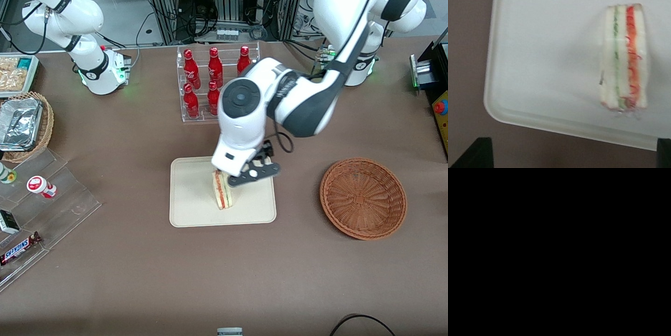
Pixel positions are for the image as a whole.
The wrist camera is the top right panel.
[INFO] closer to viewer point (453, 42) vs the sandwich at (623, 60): The sandwich at (623, 60)
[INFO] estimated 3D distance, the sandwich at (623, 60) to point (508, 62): 17.7 centimetres
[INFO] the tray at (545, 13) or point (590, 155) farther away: Point (590, 155)
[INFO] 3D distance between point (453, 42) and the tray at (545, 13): 14.6 centimetres
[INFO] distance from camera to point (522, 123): 44.5 centimetres
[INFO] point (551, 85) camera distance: 42.2 centimetres
